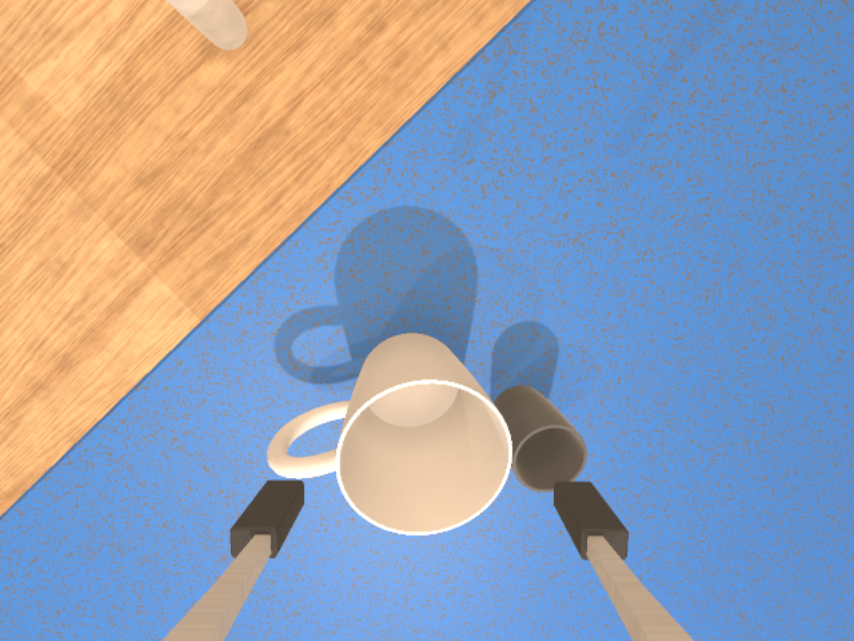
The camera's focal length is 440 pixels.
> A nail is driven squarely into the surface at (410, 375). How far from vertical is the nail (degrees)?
88°.
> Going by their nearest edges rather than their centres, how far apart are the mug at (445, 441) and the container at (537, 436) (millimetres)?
18 millimetres.
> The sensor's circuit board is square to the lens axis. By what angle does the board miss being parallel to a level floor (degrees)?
18°.
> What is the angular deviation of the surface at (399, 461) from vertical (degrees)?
6°.
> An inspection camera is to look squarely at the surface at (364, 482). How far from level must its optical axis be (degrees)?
4°.
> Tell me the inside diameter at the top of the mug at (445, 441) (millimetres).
79 millimetres.
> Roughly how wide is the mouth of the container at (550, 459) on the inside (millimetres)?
40 millimetres.
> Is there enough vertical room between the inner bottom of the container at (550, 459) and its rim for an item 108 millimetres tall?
No.
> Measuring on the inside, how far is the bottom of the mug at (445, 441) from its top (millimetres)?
86 millimetres.
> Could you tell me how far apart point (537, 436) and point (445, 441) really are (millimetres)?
69 millimetres.
